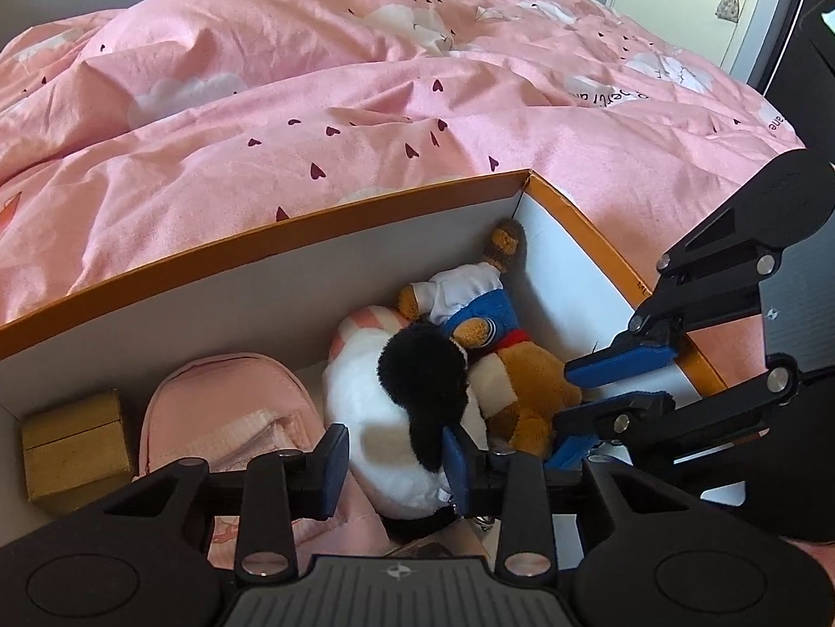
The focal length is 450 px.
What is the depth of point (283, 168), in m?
0.284
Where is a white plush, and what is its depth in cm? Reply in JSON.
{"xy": [397, 485], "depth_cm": 17.0}
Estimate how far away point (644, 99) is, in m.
0.486
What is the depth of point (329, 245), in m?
0.187
